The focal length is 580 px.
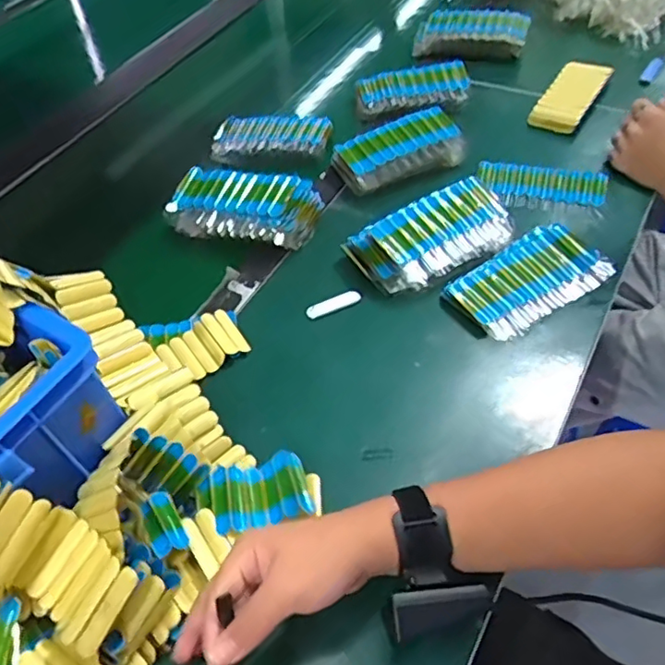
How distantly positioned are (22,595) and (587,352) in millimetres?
541

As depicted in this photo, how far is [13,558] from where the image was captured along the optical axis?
394 mm

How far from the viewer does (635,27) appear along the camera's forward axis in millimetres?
940

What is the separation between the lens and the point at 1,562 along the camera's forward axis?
0.387 meters

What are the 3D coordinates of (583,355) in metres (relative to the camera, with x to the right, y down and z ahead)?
(0.249, 0.023, 0.581)

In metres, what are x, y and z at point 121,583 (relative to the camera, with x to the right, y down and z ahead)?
(-0.145, 0.172, 0.387)

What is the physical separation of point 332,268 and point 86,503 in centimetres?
36.5

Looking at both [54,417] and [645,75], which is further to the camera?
[645,75]

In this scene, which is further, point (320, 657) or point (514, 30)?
point (514, 30)

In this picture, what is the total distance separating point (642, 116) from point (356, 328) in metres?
0.444

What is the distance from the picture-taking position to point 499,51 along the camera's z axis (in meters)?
0.922

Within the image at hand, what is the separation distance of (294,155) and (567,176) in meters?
0.359

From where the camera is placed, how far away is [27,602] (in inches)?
16.62

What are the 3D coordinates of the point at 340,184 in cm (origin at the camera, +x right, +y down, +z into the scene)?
(1.0, -19.4, 77.3)

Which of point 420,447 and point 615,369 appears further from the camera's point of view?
point 615,369

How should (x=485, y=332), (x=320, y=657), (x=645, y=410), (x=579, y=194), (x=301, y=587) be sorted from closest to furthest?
(x=301, y=587), (x=320, y=657), (x=485, y=332), (x=579, y=194), (x=645, y=410)

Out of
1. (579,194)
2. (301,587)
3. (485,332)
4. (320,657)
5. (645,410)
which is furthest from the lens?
(645,410)

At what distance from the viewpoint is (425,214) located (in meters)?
0.662

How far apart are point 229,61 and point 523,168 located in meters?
1.642

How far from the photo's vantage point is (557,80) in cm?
85.2

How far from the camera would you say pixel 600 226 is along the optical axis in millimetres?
710

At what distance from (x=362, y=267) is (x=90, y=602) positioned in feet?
1.383

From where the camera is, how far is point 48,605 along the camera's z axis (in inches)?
16.48
